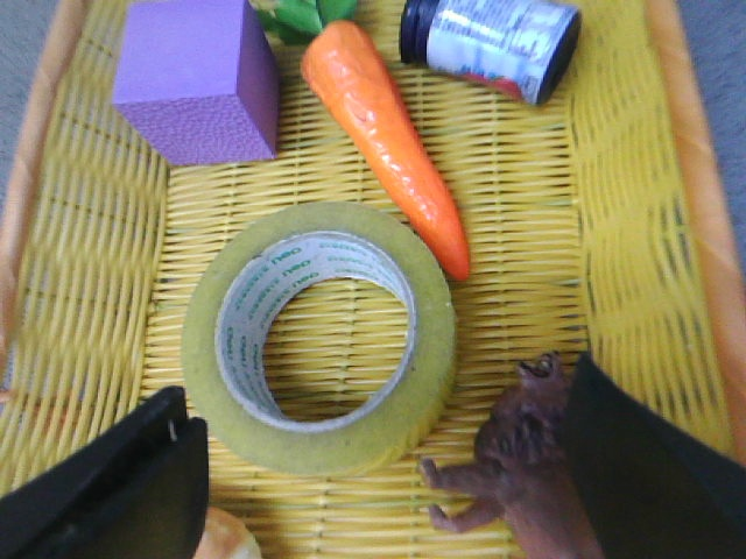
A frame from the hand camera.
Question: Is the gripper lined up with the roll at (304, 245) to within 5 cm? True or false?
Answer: True

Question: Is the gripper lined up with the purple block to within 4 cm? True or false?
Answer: False

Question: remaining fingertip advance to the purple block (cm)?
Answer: 17.3 cm

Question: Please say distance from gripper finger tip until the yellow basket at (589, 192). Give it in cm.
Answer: 19.8 cm

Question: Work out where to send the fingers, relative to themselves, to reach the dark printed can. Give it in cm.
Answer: 6.2 cm to the right, 7.2 cm up and 19.1 cm forward

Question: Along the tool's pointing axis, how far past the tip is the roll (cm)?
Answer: 14.0 cm

